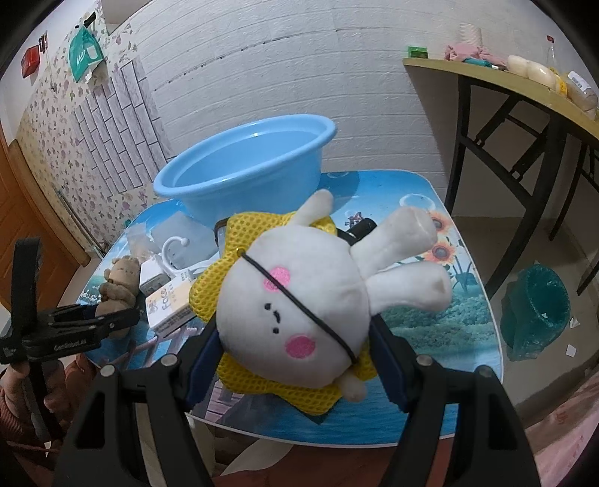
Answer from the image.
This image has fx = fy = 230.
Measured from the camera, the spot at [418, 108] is 58 cm away.
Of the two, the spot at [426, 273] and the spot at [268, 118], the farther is the spot at [268, 118].
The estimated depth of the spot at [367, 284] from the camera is 10 cm.
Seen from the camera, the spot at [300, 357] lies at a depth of 9 cm.
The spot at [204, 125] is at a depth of 71 cm.
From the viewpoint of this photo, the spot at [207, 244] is 26 cm away.
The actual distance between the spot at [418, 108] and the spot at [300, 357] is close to 82 cm.
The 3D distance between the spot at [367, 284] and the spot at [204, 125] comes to 87 cm.
